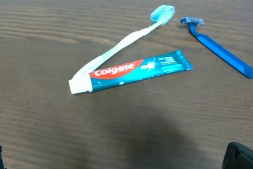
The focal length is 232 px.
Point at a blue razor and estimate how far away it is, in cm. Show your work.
Position in the image: (220, 56)
Edge pixels: (185, 17), (251, 78)
Span in the image = √((251 - 185)² + (78 - 17)²) = 90 px
Actual span ≈ 11.3 cm
Distance = focal length × actual span / span in the image = 232 × 11.3 / 90 = 29.1 cm
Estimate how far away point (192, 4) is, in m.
0.373
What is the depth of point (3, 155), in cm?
22.2
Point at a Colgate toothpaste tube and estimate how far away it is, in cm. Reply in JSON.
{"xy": [132, 70], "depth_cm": 26.7}
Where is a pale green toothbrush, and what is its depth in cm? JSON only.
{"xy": [125, 42], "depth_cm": 30.9}
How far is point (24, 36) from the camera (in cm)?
33.5
